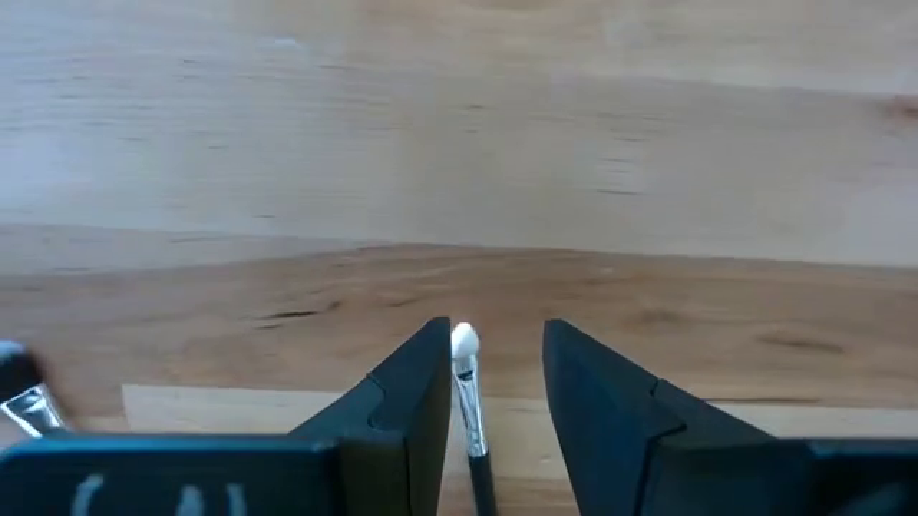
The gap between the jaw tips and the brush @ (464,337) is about 21 mm.
